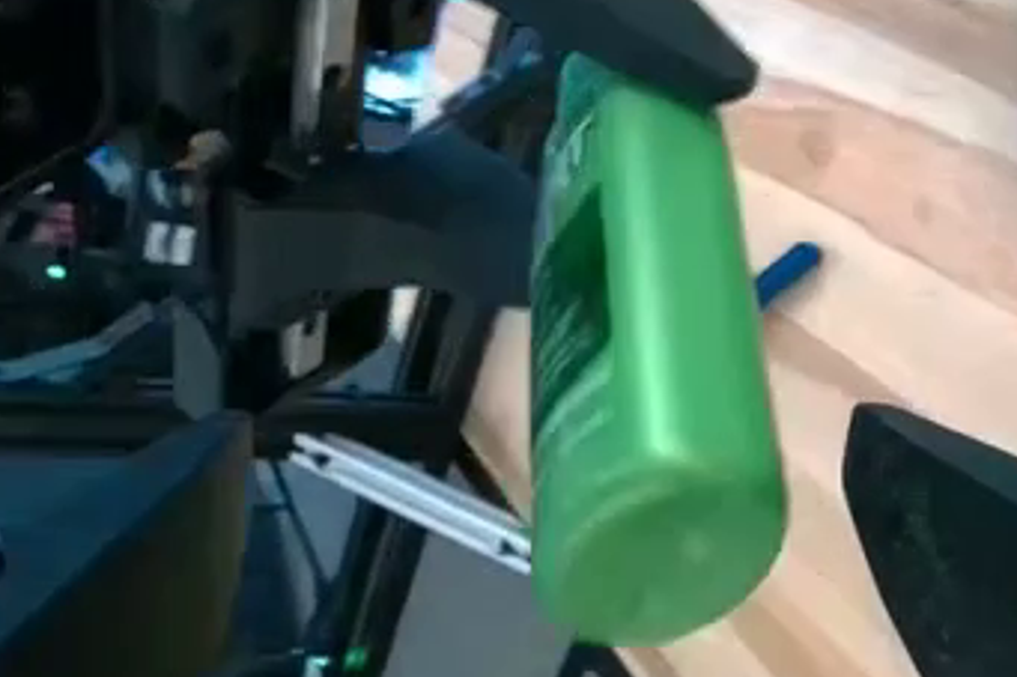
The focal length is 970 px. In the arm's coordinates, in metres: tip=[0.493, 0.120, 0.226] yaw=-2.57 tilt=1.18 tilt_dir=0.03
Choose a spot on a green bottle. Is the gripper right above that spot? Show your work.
Green bottle: pixel (651, 422)
Where the gripper would land: (571, 459)
Error right in the picture ~ 0.015 m
Error up in the picture ~ 0.005 m
Picture right, in the arm's axes = (cos(yaw), sin(yaw)) = (cos(-2.57), sin(-2.57)) = (-0.841, -0.541)
Picture up, in the arm's axes = (-sin(yaw), cos(yaw)) = (0.541, -0.841)
Move = error right * picture right + error up * picture up = 0.015 * (-0.841, -0.541) + 0.005 * (0.541, -0.841) = (-0.010, -0.012) m
Target = tip + move = (0.493, 0.120) + (-0.010, -0.012) = (0.483, 0.108) m
Distance to move = sqrt((-0.010)**2 + (-0.012)**2) = 0.016 m
Lined up (within 0.02 m)? 0.016 < 0.02, so yes
